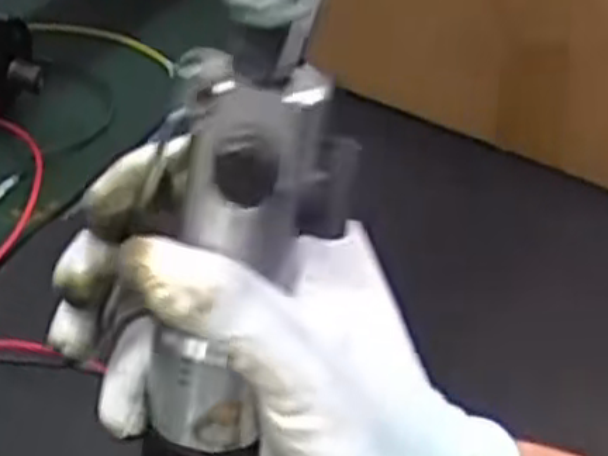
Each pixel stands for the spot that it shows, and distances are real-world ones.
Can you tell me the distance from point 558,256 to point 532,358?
8.2 cm

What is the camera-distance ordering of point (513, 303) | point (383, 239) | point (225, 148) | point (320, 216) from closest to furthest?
point (225, 148)
point (320, 216)
point (383, 239)
point (513, 303)

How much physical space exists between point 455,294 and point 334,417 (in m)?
0.434

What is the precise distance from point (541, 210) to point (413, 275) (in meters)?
0.103

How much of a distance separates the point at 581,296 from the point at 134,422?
19.23 inches

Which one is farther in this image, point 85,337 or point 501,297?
point 501,297

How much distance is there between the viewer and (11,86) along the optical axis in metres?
0.695

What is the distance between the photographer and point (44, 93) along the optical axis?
705 mm

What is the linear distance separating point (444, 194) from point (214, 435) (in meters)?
0.375

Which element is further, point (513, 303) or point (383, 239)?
point (513, 303)

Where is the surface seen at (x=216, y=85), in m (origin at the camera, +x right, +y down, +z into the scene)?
(-0.023, -0.037, 0.258)

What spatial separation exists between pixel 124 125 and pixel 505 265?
0.979ft

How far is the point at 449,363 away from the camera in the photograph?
73.3cm

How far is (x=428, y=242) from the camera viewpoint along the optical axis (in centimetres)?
66.2

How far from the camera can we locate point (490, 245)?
0.687 meters

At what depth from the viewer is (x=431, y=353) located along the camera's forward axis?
72.4 centimetres

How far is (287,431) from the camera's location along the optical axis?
10.96 inches

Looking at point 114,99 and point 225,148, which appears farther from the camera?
point 114,99

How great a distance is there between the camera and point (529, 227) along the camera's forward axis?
0.700m

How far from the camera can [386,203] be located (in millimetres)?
635

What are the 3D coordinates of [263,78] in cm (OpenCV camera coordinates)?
(-1.0, -3.9, 25.8)

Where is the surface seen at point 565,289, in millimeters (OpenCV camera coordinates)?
(183, 43, 721)

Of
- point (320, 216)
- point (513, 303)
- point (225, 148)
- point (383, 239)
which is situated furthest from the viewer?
point (513, 303)
